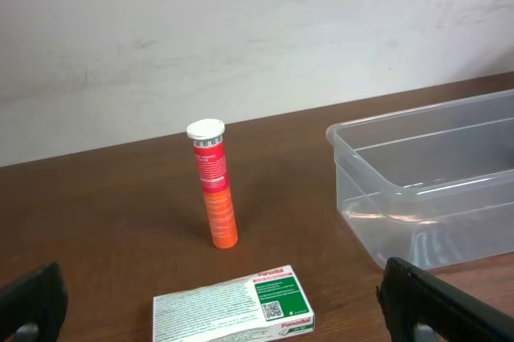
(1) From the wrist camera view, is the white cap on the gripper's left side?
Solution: Yes.
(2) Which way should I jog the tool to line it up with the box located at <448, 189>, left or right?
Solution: Right.
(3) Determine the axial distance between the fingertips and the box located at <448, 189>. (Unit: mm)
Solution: Approx. 127 mm.
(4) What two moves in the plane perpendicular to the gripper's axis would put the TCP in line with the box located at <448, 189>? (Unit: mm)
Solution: Right: 158 mm, down: 47 mm.
